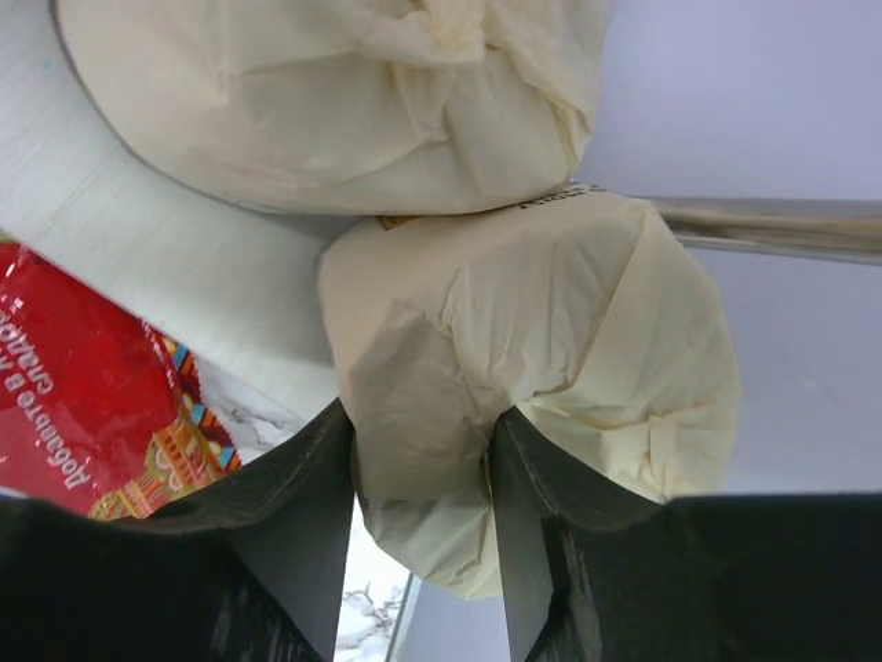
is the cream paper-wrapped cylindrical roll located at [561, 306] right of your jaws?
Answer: yes
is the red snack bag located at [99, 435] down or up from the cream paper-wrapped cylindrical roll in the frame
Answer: down
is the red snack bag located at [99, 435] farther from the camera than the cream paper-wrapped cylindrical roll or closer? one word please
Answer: farther
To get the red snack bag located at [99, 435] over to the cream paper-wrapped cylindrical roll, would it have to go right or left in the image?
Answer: right
